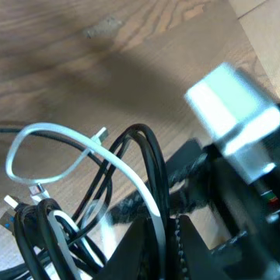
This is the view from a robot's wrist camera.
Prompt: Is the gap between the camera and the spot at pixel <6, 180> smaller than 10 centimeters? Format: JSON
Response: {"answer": false}

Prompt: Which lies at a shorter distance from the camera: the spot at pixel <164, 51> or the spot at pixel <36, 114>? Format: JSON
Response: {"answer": "spot at pixel <36, 114>"}

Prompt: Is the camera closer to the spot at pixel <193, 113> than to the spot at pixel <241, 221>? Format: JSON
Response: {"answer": false}

